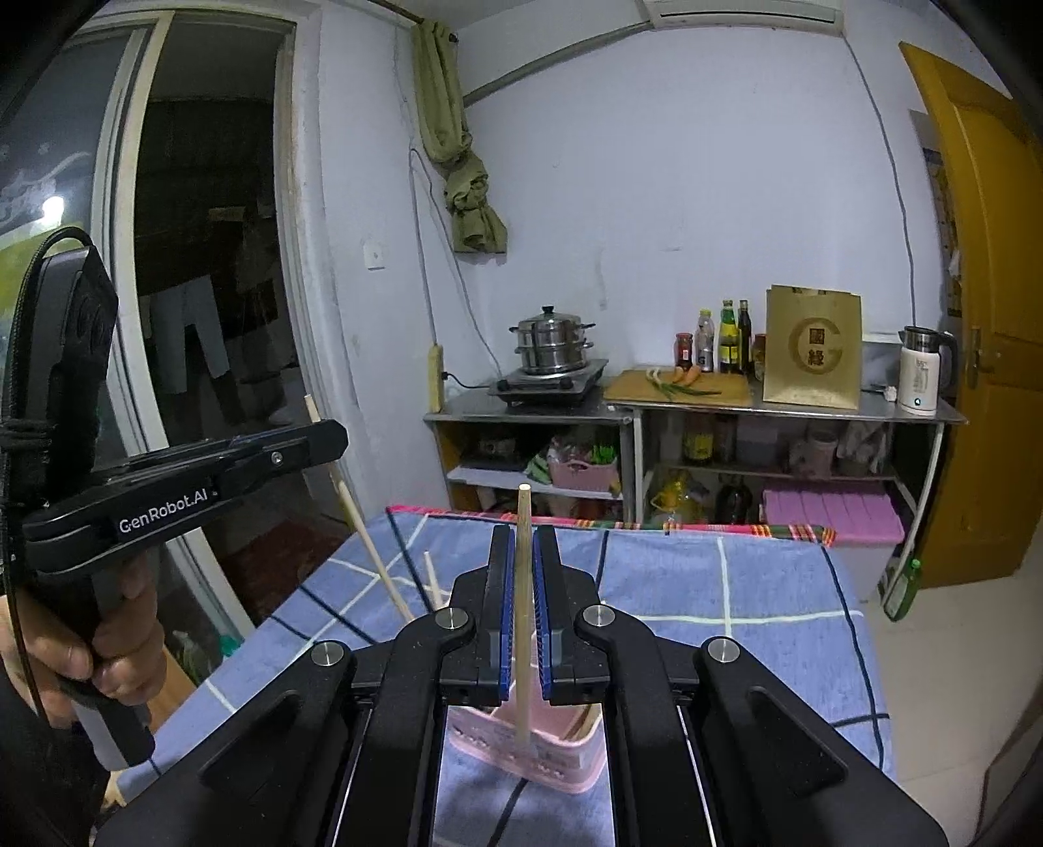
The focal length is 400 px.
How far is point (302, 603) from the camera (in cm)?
50.2
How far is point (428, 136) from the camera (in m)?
1.213
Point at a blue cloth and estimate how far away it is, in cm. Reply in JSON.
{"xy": [776, 595], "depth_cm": 38.7}
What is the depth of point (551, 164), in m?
1.348
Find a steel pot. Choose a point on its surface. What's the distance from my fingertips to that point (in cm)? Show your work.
Where the fingertips would meet: pixel (522, 548), depth ≈ 12.9 cm
Steel pot: pixel (552, 339), depth ≈ 130.1 cm
Ahead = object depth - fingertip depth = 130.1 - 12.9 = 117.2 cm
Right of the fingertips ≈ 11.1 cm
Down from the fingertips ≈ -36.0 cm
Distance = √(ahead² + right² + down²) = √(117.2² + 11.1² + (-36.0)²) = 123.1 cm
